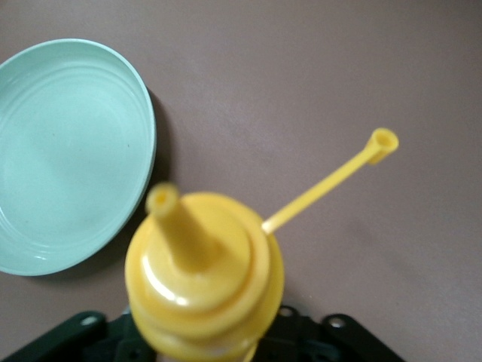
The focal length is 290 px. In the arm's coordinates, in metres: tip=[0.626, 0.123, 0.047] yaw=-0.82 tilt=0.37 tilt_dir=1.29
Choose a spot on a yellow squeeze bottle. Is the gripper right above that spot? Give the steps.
Yellow squeeze bottle: pixel (205, 274)
Where the gripper would land: (240, 277)
Offset right in the image ≈ 0.016 m (measured parallel to the ground, though from here the point appears left of the landing spot)
Offset up in the image ≈ 0.017 m
Image right, in the arm's axes = (cos(yaw), sin(yaw)) = (cos(-0.82), sin(-0.82)) = (0.682, -0.731)
Image up, in the arm's axes = (-sin(yaw), cos(yaw)) = (0.731, 0.682)
Move = offset right × image right + offset up × image up = 0.016 × (0.682, -0.731) + 0.017 × (0.731, 0.682) = (0.023, 0.000) m
Goal = tip + move = (0.626, 0.123) + (0.023, 0.000) = (0.649, 0.123) m
Length of the move = √(0.023² + 0.000²) = 0.023 m
Lined up (within 0.02 m)? 0.023 ≥ 0.02, so no
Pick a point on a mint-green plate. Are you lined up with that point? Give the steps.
Mint-green plate: pixel (77, 124)
Where the gripper would land: (240, 277)
Offset right in the image ≈ -0.148 m
Offset up in the image ≈ 0.130 m
Image right, in the arm's axes = (cos(yaw), sin(yaw)) = (cos(-0.82), sin(-0.82)) = (0.682, -0.731)
Image up, in the arm's axes = (-sin(yaw), cos(yaw)) = (0.731, 0.682)
Move = offset right × image right + offset up × image up = -0.148 × (0.682, -0.731) + 0.130 × (0.731, 0.682) = (-0.006, 0.197) m
Goal = tip + move = (0.626, 0.123) + (-0.006, 0.197) = (0.620, 0.320) m
Length of the move = √((-0.006)² + 0.197²) = 0.197 m
Lined up (within 0.02 m)? 0.197 ≥ 0.02, so no
